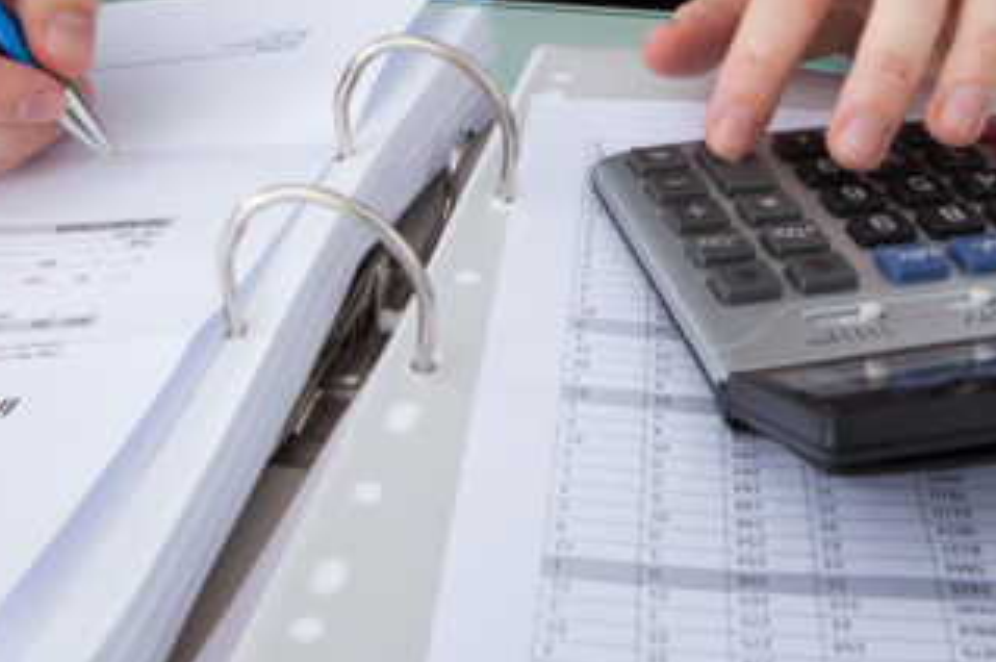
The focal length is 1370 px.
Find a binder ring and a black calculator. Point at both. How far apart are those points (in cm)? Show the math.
Binder ring: pixel (341, 210), depth ~ 25.5 cm
Black calculator: pixel (966, 298), depth ~ 26.7 cm
Difference across the image ~ 12.1 cm
Depth difference = 26.7 - 25.5 = 1.2 cm
Total distance = sqrt(difference across the image**2 + depth difference**2) = sqrt(12.1**2 + 1.2**2) = 12.2 cm
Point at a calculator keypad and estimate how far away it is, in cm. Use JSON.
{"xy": [885, 210], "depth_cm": 29.6}
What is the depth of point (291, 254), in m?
0.287
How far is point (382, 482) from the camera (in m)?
0.236
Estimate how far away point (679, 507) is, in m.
0.237
